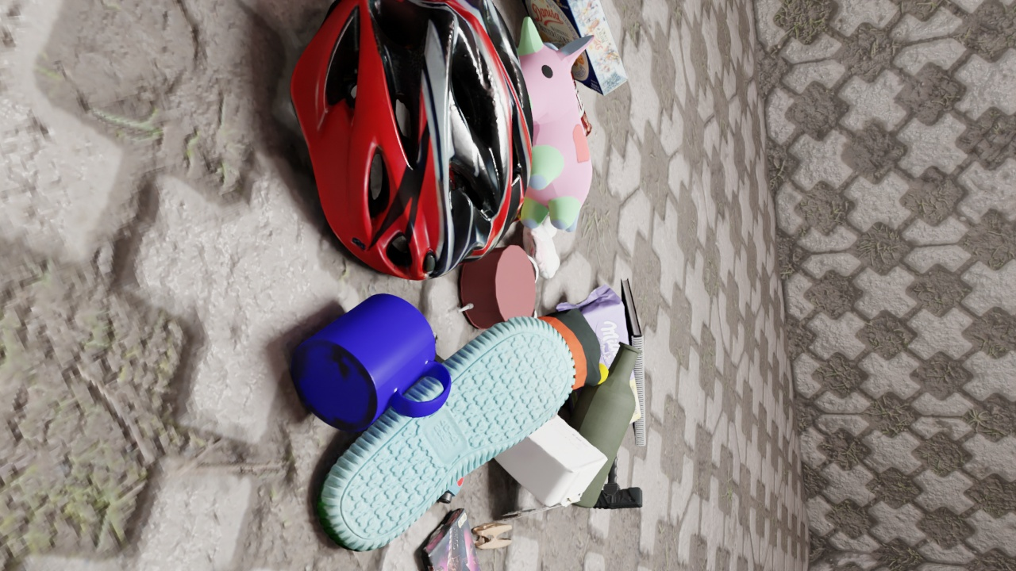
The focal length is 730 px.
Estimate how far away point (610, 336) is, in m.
0.954
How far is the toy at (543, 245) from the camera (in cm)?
90.1
